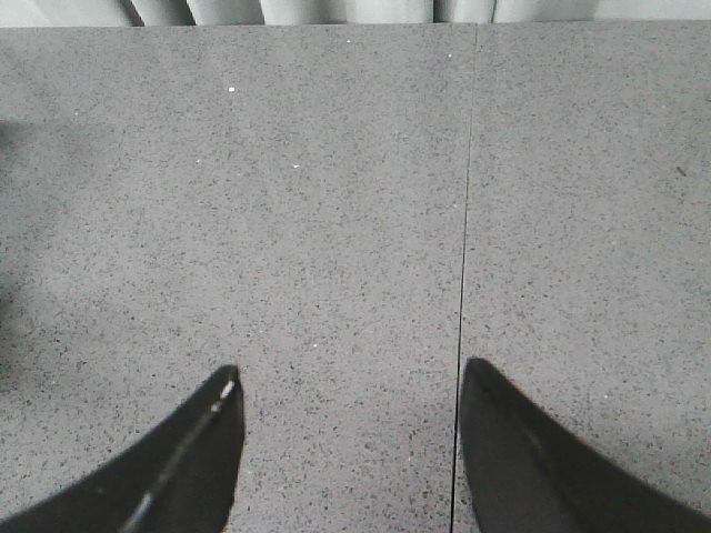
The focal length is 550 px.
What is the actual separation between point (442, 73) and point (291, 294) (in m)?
0.272

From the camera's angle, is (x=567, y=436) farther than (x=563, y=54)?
No

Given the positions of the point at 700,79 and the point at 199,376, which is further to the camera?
the point at 700,79

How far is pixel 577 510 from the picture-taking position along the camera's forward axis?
0.065 m

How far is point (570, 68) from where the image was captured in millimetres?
521

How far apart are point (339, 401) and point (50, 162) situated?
377 mm

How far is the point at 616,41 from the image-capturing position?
0.532 meters

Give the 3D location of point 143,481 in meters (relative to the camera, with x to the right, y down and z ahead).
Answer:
(-0.027, 0.030, 0.072)

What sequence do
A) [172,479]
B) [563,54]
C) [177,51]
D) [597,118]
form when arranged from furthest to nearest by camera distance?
[177,51]
[563,54]
[597,118]
[172,479]

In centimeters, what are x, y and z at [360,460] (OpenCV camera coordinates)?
(0.6, 13.5, 35.9)

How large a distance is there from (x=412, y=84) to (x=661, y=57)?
23.1cm

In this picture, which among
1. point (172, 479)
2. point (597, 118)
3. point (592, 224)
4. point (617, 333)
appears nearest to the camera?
point (172, 479)

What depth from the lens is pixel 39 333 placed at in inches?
17.22

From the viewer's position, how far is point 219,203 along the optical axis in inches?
19.12

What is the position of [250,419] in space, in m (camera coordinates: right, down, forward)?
(-0.070, 0.115, 0.381)

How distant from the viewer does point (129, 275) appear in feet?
1.497

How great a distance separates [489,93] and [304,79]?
0.601 feet

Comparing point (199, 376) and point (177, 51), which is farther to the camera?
point (177, 51)

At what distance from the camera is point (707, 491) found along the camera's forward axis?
1.072 feet

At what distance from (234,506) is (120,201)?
0.289 metres

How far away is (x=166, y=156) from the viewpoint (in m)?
0.523

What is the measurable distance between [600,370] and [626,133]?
0.718ft

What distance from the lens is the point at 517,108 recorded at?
19.82 inches
